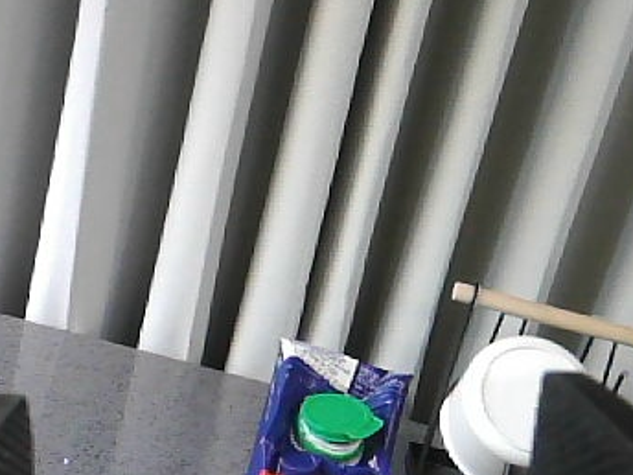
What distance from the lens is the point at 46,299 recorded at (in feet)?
2.734

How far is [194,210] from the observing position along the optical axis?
0.803 m

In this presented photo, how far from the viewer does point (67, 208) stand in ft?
2.613

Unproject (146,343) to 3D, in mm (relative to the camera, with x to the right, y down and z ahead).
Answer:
(-160, 99, 847)

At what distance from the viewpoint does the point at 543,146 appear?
0.750 metres

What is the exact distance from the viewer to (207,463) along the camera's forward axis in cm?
68.6

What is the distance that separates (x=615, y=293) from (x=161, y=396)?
1.319 ft

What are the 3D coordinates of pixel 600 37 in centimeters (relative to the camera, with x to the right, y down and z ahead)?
(22.4, -15.7, 71.4)

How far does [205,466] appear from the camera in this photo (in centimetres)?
68.0

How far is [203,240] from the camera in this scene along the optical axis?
807 millimetres

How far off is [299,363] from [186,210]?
1.384 feet

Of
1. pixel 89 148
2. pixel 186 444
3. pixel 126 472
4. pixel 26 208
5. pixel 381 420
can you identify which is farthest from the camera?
pixel 26 208

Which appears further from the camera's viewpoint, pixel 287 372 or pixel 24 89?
pixel 24 89

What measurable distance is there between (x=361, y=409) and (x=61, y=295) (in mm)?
505

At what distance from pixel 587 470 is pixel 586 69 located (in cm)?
67.0

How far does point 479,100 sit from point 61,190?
370 millimetres

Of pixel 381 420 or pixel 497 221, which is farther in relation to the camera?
pixel 497 221

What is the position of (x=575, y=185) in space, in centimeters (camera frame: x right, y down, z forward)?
(21.3, -4.3, 74.8)

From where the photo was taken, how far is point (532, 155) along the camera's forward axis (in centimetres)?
75.9

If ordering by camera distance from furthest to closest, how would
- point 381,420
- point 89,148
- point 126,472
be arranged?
point 89,148
point 126,472
point 381,420

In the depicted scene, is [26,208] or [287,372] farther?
[26,208]

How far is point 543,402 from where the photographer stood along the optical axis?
111mm

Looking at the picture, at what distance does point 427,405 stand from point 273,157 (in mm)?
269
